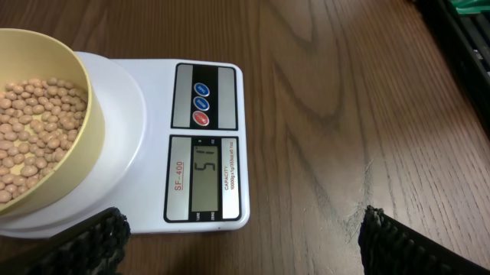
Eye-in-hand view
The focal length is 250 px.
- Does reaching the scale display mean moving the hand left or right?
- Left.
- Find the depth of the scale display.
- Approx. 19.3 cm.
